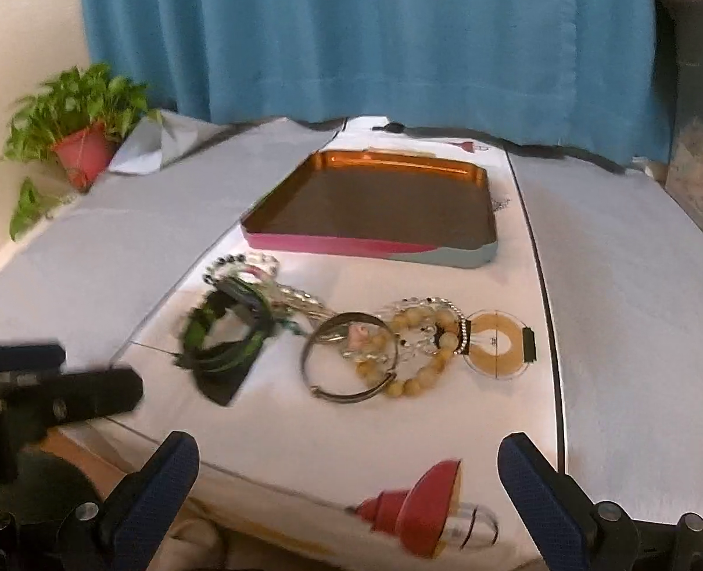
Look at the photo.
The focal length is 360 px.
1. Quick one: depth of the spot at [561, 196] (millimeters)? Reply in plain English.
Looks like 421 millimetres.
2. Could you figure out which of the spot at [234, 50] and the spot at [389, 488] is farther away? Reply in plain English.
The spot at [234, 50] is more distant.
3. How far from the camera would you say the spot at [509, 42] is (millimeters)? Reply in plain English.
438 millimetres or so.
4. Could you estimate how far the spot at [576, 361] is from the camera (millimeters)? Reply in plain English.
Around 209 millimetres.
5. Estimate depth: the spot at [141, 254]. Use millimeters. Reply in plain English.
The spot at [141, 254] sits about 361 millimetres away.
